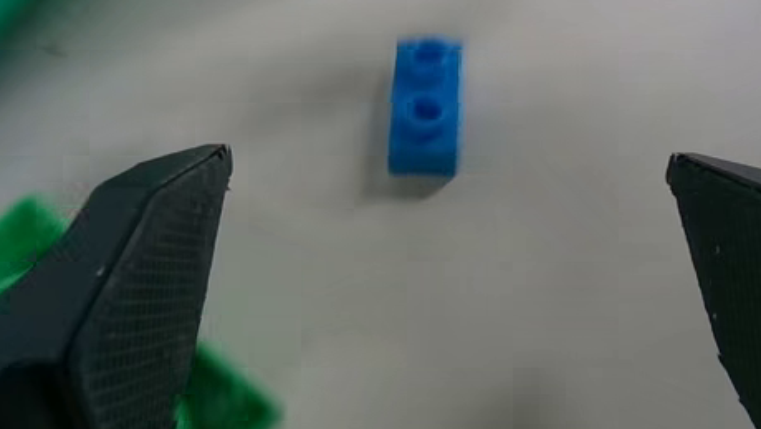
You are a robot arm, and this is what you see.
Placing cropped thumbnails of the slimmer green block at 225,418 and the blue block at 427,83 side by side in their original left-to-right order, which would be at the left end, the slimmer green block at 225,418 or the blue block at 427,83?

the slimmer green block

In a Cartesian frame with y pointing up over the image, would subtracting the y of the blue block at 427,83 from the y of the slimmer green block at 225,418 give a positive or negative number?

negative

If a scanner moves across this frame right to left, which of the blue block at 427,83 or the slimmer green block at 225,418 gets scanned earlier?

the blue block

